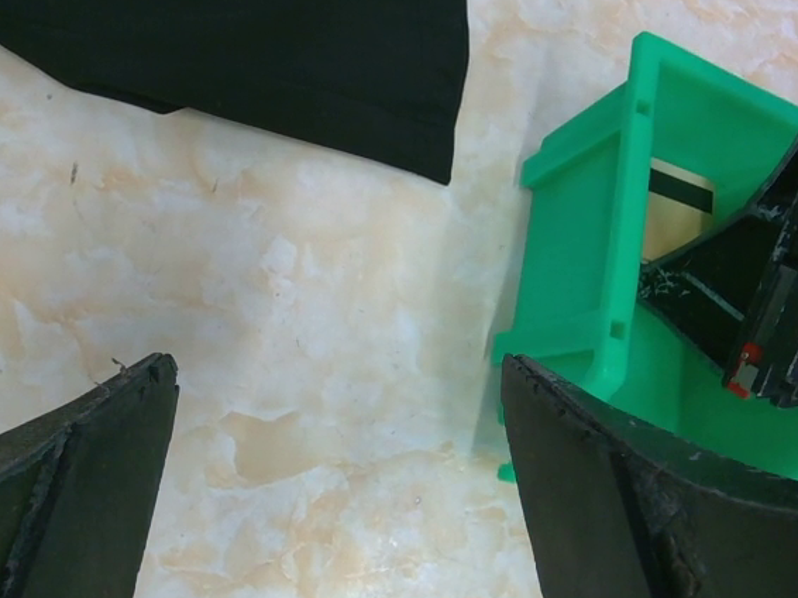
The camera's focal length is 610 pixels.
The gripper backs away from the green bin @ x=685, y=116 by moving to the left.
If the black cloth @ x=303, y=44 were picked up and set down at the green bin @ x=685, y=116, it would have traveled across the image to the right.
